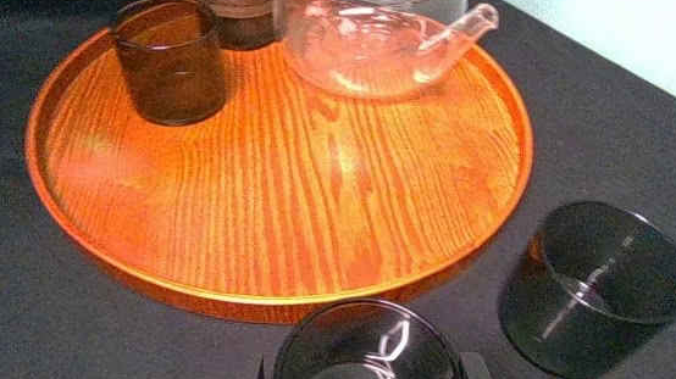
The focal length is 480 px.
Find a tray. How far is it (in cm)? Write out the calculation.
Position in the image: (286, 204)
Opposite edges: (29, 169), (523, 192)
Apparent size = √((523 − 29)² + (192 − 169)²) = 495 px
Actual size ≈ 28.2 cm
Distance from the camera = focal length × actual size / apparent size = 480 × 28.2 / 495 = 27.3 cm
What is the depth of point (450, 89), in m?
0.372
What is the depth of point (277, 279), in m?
0.249
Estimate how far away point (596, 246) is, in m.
0.243
